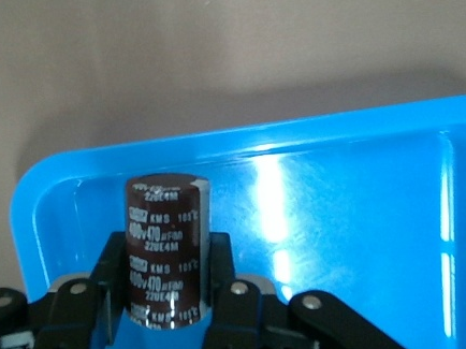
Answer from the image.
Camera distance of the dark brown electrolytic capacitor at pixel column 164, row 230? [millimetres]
It's 131 mm away.
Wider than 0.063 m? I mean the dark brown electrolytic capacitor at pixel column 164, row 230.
No
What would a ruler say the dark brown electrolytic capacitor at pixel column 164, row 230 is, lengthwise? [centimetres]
It measures roughly 5.1 cm.
